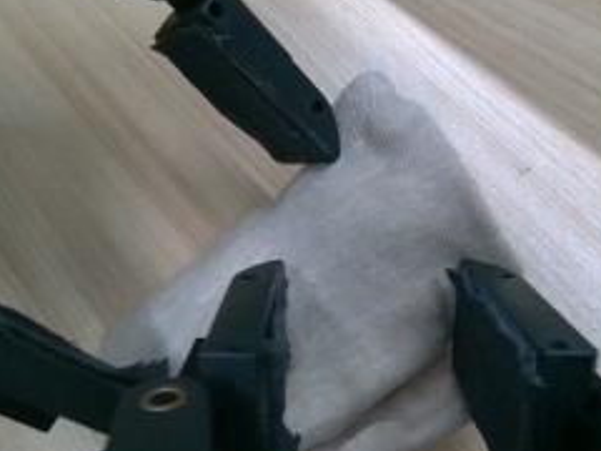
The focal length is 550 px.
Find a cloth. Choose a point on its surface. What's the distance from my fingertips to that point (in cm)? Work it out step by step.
Where the fingertips would meet: pixel (367, 299), depth ≈ 11.2 cm
Cloth: pixel (374, 221), depth ≈ 9.0 cm
Ahead = object depth - fingertip depth = 9.0 - 11.2 = -2.2 cm
Right of the fingertips ≈ -0.1 cm
Down from the fingertips ≈ -1.4 cm
Straight-line distance = √(ahead² + right² + down²) = √((-2.2)² + (-0.1)² + (-1.4)²) = 2.6 cm
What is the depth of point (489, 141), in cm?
14.3
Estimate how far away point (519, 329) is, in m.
0.07
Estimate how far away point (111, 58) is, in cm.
17.2
